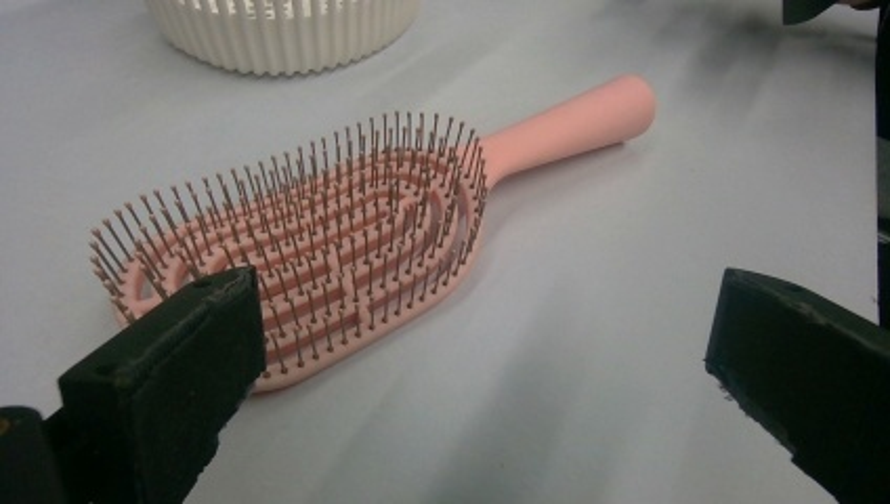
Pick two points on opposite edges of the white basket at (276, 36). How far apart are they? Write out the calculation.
Real size ≈ 11.1 cm
Edges: (168, 37), (395, 37)
Size in pixels = 395 − 168 = 227 px
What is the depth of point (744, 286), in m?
0.080
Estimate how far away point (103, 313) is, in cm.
14.5
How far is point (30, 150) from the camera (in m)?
0.180
